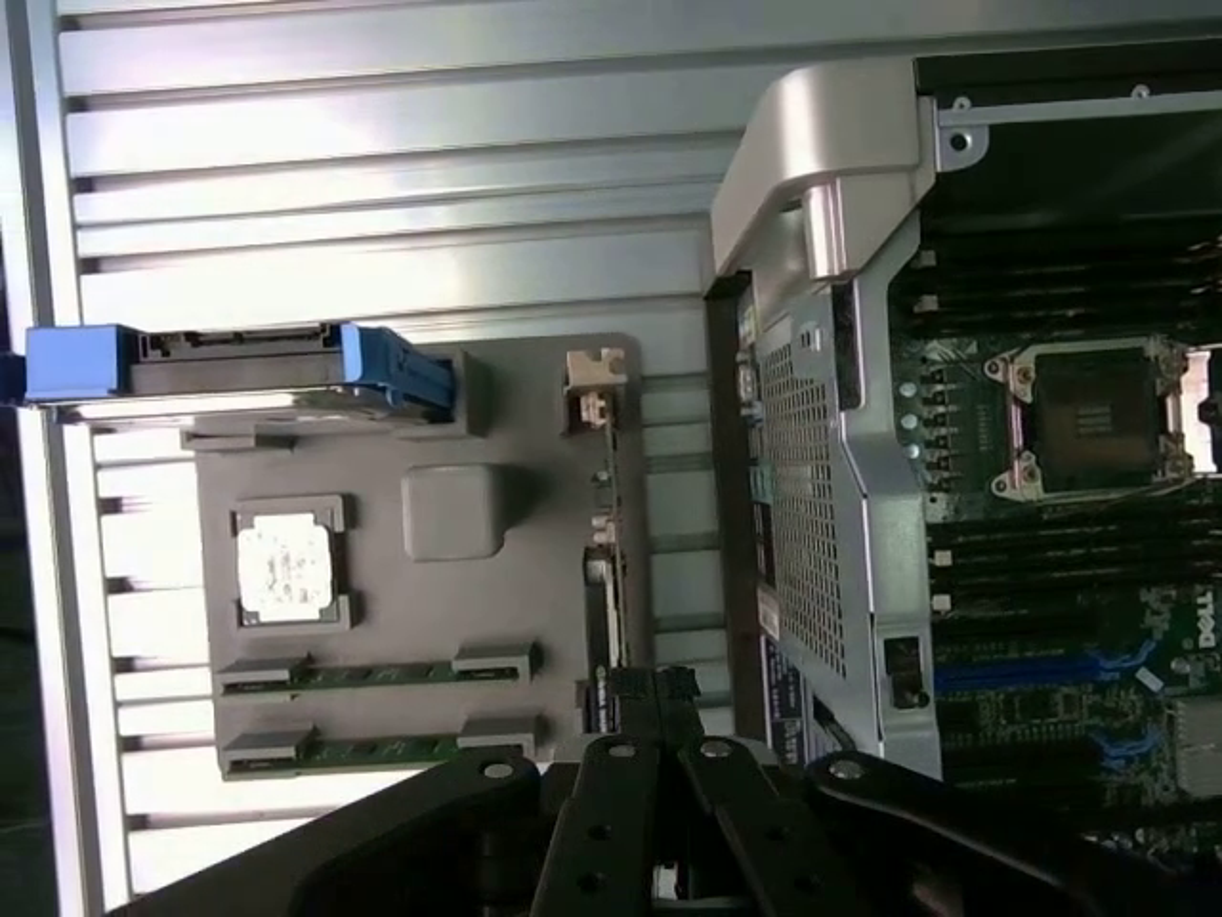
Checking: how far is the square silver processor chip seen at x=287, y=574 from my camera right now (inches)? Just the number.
13.8
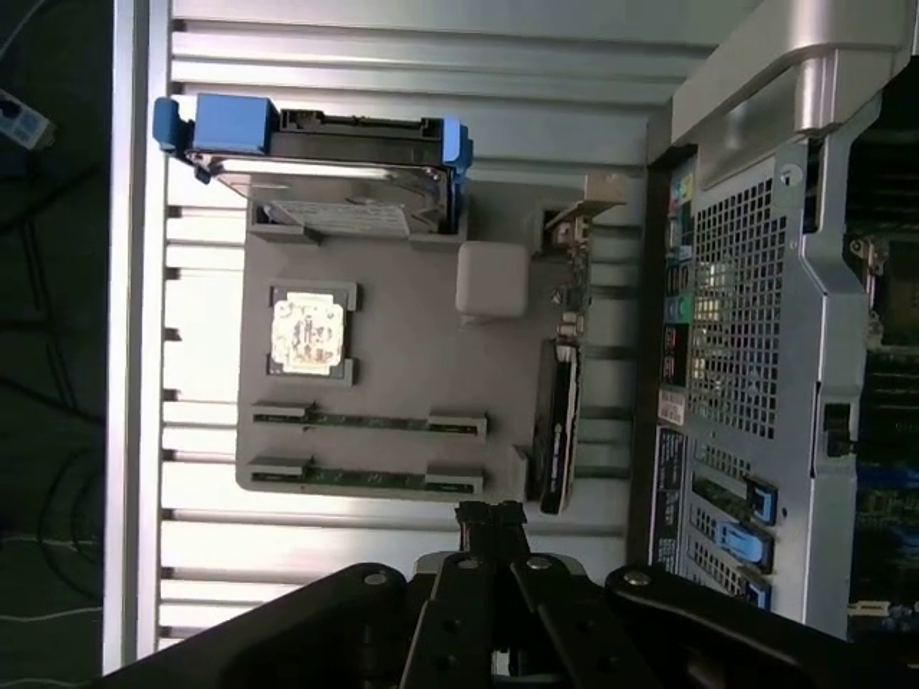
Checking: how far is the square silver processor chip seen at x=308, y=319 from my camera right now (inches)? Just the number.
13.7
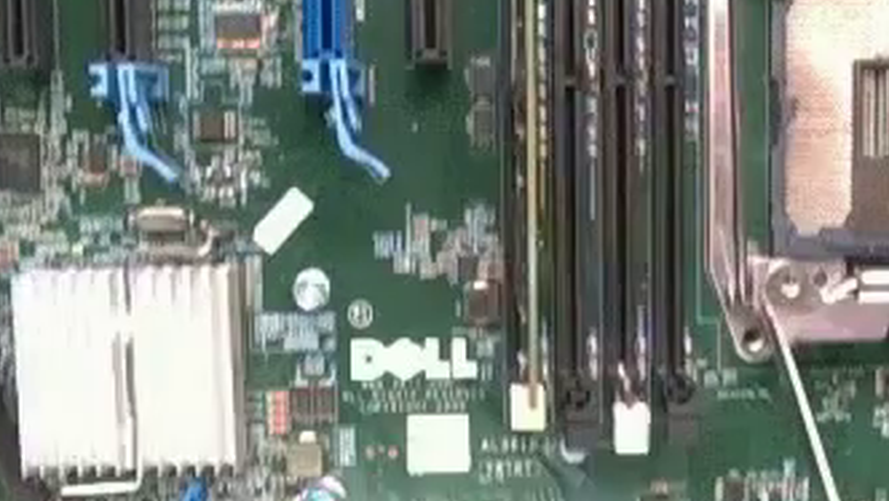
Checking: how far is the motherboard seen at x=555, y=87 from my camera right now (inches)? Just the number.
8.5
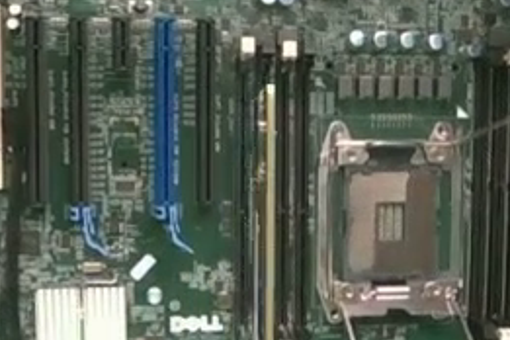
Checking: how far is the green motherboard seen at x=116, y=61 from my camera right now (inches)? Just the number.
14.4
